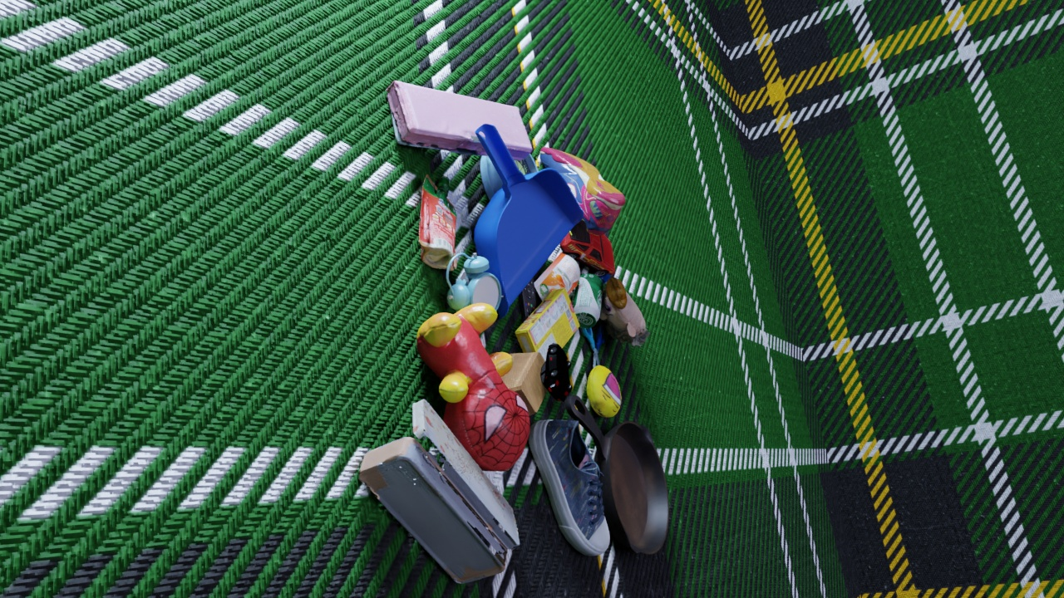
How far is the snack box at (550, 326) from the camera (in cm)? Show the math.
Edges: (570, 299), (522, 350)
Actual size ≈ 11.3 cm
Size in pixels = sqrt((570 - 522)^2 + (350 - 299)^2) = 70 px
Focal length ≈ 760 px
Depth = focal length * actual size / size in pixels = 760 * 11.3 / 70 = 122.7 cm
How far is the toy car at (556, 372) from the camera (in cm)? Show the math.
Edges: (553, 343), (559, 401)
Actual size ≈ 8.4 cm
Size in pixels = sqrt((559 - 553)^2 + (401 - 343)^2) = 58 px
Depth = focal length * actual size / size in pixels = 760 * 8.4 / 58 = 110.1 cm
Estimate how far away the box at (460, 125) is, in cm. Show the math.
Edges: (390, 109), (530, 140)
Actual size ≈ 21.2 cm
Size in pixels = sqrt((530 - 390)^2 + (140 - 109)^2) = 143 px
Depth = focal length * actual size / size in pixels = 760 * 21.2 / 143 = 112.7 cm
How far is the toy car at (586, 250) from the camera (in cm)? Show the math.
Edges: (562, 240), (615, 271)
Actual size ≈ 11.6 cm
Size in pixels = sqrt((615 - 562)^2 + (271 - 240)^2) = 61 px
Depth = focal length * actual size / size in pixels = 760 * 11.6 / 61 = 144.5 cm
